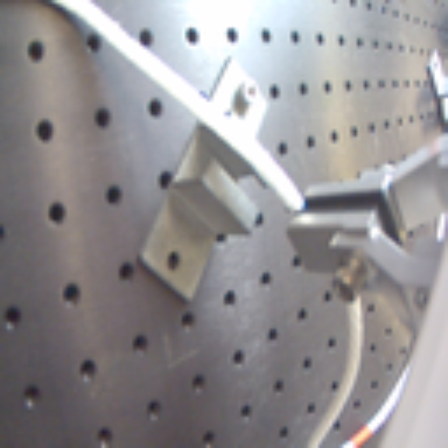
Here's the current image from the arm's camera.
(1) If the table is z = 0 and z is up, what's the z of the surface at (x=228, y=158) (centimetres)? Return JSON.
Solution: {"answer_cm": 1.7}
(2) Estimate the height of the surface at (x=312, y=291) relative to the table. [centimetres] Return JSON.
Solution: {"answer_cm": 0.0}
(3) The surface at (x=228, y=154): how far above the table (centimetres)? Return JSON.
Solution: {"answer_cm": 1.9}
